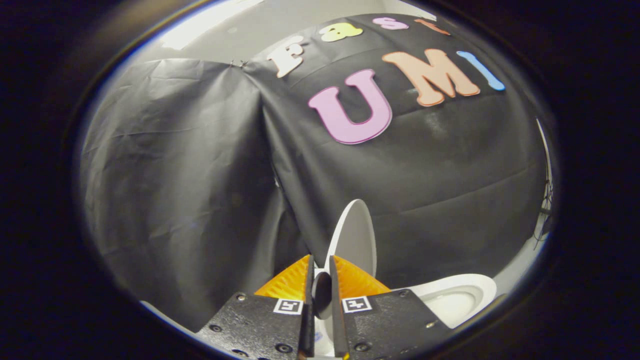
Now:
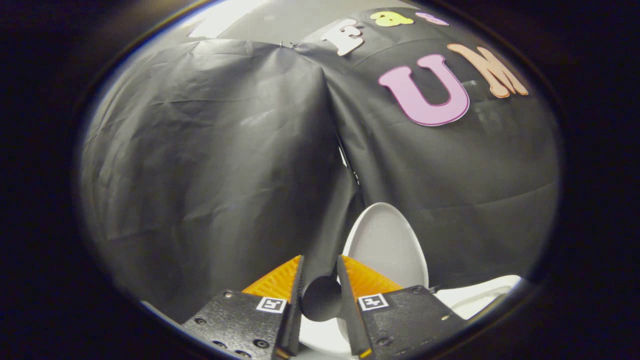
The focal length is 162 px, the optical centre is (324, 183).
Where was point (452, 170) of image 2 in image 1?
[373, 184]
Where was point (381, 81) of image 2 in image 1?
[310, 103]
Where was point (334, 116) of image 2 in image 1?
[266, 140]
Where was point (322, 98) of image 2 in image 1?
[256, 125]
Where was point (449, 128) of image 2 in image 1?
[370, 144]
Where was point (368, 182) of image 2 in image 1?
[295, 201]
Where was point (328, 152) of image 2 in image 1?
[260, 176]
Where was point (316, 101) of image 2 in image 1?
[250, 129]
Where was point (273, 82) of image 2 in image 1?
[214, 110]
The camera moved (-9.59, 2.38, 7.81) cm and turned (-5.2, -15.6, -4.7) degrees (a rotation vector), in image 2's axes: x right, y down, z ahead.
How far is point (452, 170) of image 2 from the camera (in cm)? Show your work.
Same point in image 1: (373, 184)
Lens distortion: too large to triangulate
Depth ≈ 38.0 cm
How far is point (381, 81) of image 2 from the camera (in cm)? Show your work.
Same point in image 1: (310, 103)
Lens distortion: too large to triangulate
Depth ≈ 48.6 cm
